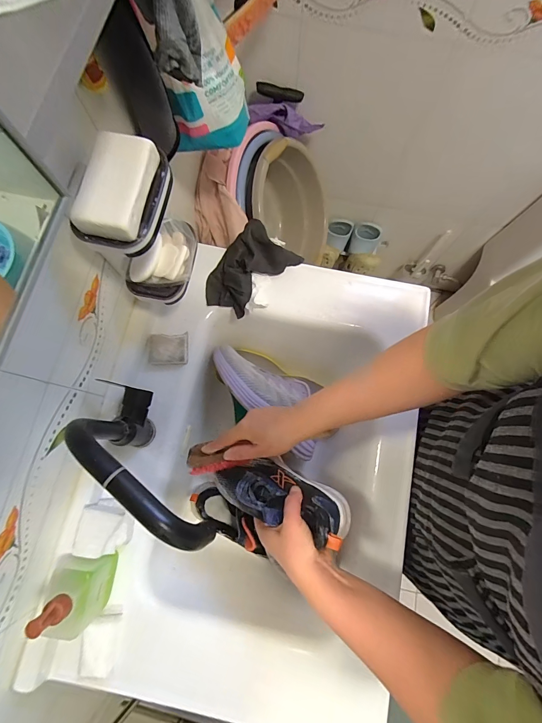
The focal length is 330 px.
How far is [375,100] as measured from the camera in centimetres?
78.9

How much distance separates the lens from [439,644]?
0.323 metres

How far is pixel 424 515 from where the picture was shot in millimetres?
455

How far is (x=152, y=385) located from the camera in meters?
0.567

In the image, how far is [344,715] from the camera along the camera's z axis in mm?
456

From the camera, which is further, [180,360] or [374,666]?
[180,360]

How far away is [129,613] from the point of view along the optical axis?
48.1 cm

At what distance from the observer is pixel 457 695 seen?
0.275m

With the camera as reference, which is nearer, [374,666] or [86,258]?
[374,666]

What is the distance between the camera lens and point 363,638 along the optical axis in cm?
32.9

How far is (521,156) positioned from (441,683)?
110.9 cm

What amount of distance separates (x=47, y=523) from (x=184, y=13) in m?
0.621

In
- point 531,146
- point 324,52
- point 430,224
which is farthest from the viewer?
point 430,224

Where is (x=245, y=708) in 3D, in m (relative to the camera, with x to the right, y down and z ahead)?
(-0.035, 0.484, 0.457)

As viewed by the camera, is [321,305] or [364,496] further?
[321,305]

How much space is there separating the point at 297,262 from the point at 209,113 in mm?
258

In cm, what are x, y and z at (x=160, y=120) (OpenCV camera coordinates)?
(-14.4, -31.5, 42.7)

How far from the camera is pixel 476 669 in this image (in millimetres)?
288

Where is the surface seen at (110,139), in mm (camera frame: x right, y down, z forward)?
(-171, -236, 348)

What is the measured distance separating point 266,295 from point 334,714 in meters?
0.633

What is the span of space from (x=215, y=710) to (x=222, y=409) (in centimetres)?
43.6

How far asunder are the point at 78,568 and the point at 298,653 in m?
0.335

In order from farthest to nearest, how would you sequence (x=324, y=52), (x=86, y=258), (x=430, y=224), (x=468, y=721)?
(x=430, y=224) → (x=324, y=52) → (x=86, y=258) → (x=468, y=721)
